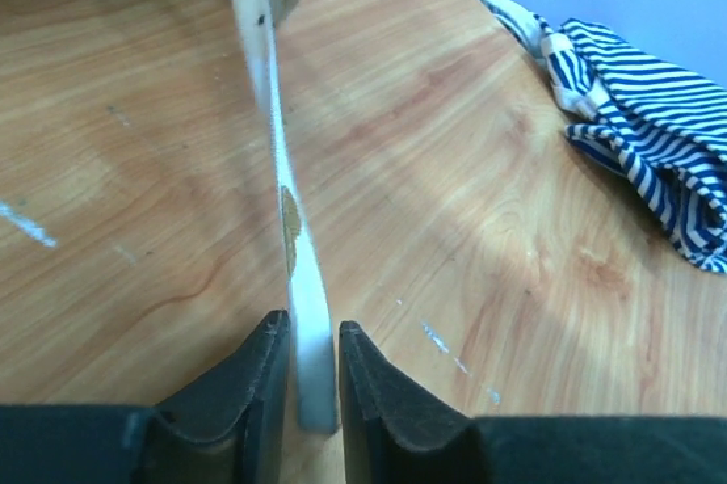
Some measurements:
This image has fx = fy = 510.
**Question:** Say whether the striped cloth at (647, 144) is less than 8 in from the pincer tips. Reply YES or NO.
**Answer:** NO.

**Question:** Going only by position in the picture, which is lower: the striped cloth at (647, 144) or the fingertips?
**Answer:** The fingertips.

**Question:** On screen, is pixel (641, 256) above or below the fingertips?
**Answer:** Above.

